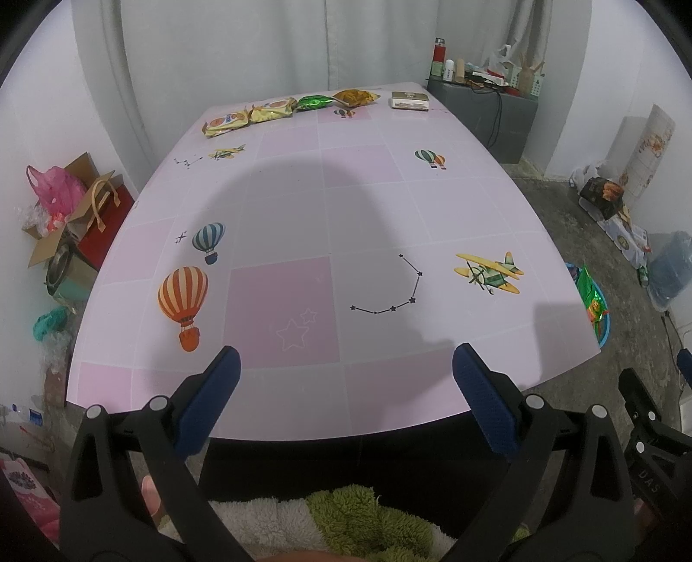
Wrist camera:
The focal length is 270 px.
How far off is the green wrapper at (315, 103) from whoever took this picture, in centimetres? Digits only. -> 43.6
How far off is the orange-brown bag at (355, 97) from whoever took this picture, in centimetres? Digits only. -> 42.2
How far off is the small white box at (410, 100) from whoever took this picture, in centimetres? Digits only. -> 42.0
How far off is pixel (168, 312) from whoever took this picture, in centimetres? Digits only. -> 20.6
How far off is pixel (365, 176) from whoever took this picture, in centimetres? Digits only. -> 30.3
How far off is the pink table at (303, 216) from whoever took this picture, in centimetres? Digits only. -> 26.6
